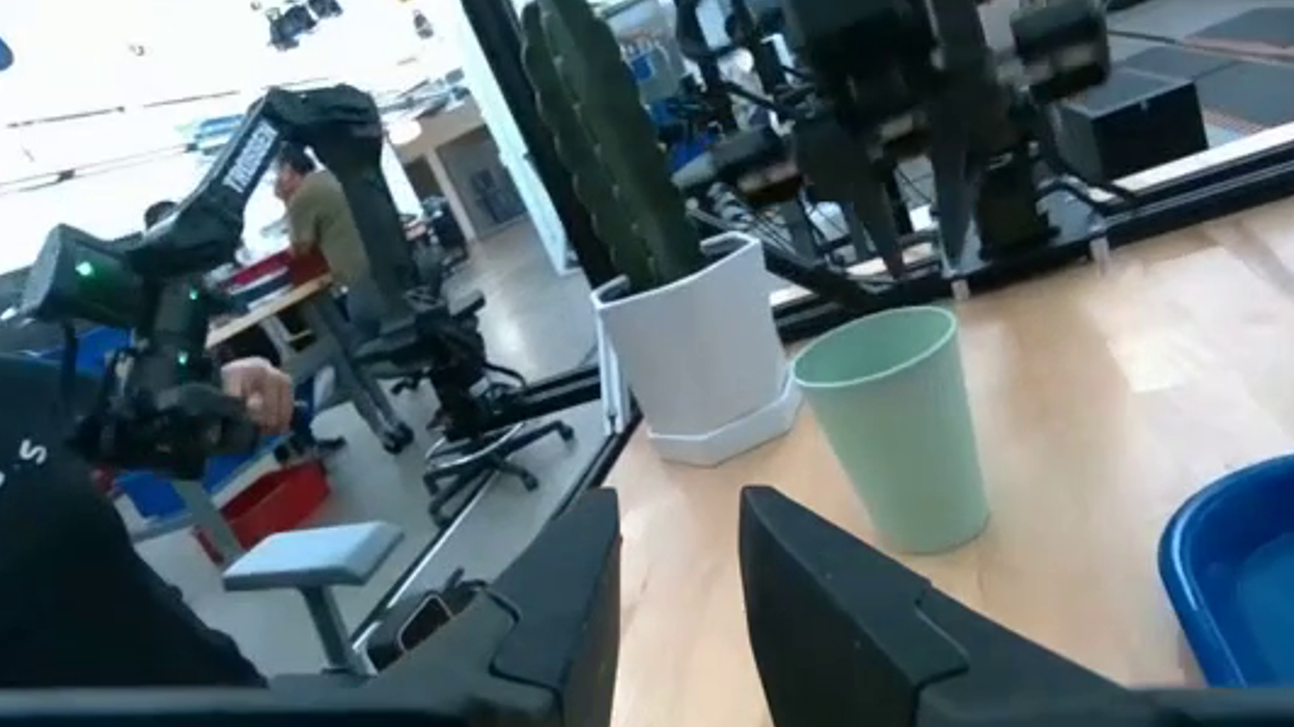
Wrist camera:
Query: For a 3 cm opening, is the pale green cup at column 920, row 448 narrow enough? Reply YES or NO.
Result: NO
